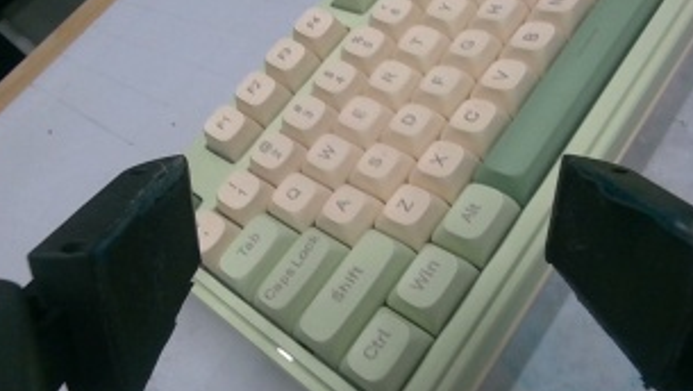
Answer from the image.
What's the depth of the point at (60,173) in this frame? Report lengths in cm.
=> 28.6 cm
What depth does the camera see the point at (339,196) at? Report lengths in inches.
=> 6.4 in
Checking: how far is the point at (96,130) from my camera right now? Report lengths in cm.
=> 29.8 cm
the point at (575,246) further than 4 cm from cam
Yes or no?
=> yes
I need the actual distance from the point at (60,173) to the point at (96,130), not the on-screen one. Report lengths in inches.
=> 1.3 in
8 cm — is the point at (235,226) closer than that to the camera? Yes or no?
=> no
